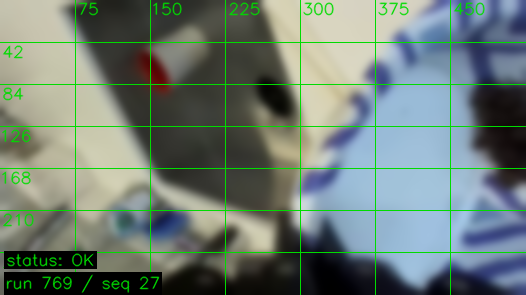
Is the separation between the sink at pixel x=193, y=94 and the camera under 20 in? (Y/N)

N

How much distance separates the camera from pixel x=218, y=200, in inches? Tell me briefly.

Relative to the camera, pixel x=218, y=200 sits at a depth of 41.3 in.

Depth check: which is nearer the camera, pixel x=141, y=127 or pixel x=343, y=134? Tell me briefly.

Between pixel x=343, y=134 and pixel x=141, y=127, the nearer to the camera turns out to be pixel x=343, y=134.

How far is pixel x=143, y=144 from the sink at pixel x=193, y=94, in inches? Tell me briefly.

distance from pixel x=143, y=144 to the sink at pixel x=193, y=94 is roughly 6.0 in

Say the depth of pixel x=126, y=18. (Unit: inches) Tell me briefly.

The range from the camera to pixel x=126, y=18 is 42.8 in.

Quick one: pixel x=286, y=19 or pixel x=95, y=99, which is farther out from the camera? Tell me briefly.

Between pixel x=286, y=19 and pixel x=95, y=99, the one that lies farther from the camera is pixel x=95, y=99.

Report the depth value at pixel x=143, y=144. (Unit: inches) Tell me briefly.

The z-distance from the camera to pixel x=143, y=144 is 44.8 in.

